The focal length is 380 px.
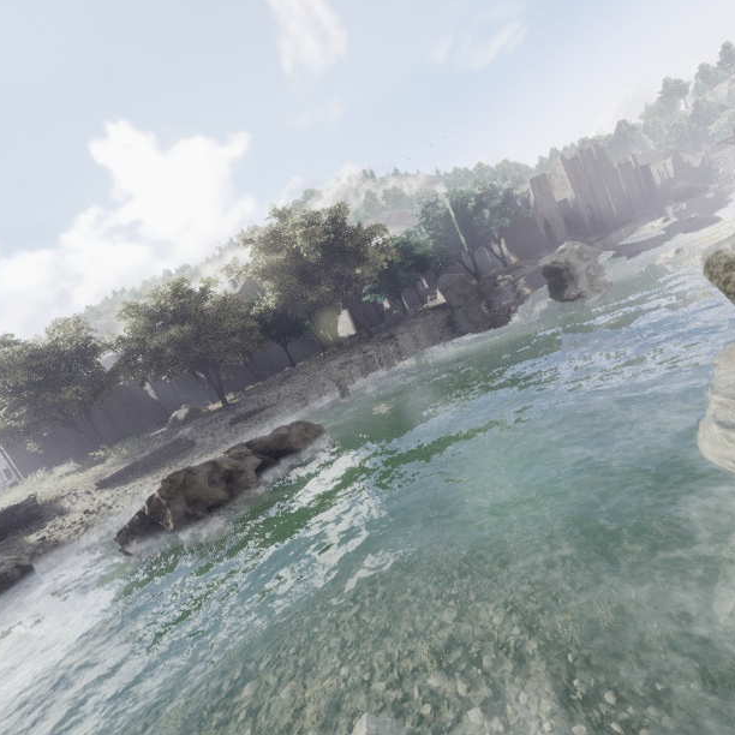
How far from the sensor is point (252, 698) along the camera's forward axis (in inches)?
205

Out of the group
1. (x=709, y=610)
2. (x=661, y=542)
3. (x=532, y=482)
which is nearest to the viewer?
(x=709, y=610)

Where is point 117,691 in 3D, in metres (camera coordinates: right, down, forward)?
(-4.35, 5.62, 6.82)

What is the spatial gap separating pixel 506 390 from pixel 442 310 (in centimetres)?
2487

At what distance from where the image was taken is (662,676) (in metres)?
3.93

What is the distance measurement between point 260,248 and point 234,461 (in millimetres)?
25912

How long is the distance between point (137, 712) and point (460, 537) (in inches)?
226

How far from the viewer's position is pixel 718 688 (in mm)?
3831

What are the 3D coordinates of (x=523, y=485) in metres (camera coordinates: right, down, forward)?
(3.10, 2.35, 7.67)

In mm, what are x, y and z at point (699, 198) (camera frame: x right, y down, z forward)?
(49038, -24952, 55732)

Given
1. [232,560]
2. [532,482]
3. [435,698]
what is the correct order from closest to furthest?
[435,698] → [532,482] → [232,560]

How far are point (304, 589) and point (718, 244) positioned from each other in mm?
8939

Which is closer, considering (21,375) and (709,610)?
(709,610)

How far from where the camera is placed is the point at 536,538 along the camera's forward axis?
20.0ft

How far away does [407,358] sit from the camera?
23.2 metres

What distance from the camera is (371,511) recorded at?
892 centimetres

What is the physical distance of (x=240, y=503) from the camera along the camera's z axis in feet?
32.1

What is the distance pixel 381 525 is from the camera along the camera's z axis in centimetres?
808

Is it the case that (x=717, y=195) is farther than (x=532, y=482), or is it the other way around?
(x=717, y=195)

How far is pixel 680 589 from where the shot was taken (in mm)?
4876

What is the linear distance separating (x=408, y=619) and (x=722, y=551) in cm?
429

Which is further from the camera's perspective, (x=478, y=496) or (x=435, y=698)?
(x=478, y=496)

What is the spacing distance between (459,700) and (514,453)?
5.75 meters
